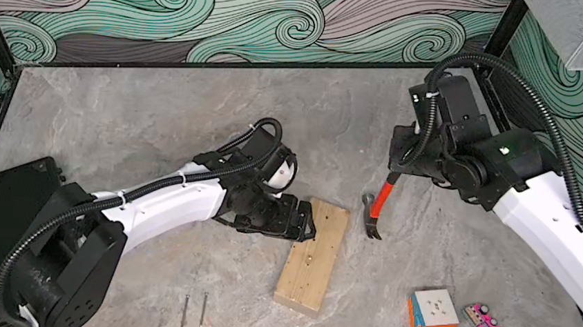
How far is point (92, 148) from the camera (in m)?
1.080
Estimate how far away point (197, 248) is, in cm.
93.6
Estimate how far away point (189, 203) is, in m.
0.591
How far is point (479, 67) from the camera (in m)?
1.268
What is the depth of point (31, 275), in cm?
49.7
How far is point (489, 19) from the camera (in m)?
1.174
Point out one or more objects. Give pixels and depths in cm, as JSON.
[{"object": "small pink toy", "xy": [478, 314], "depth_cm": 83.0}, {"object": "colourful puzzle cube", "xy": [430, 313], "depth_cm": 80.3}]
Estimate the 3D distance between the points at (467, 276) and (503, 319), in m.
0.082
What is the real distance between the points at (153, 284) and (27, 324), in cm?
37.3
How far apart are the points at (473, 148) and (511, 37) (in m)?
0.797
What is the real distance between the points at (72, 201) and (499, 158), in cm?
43.2
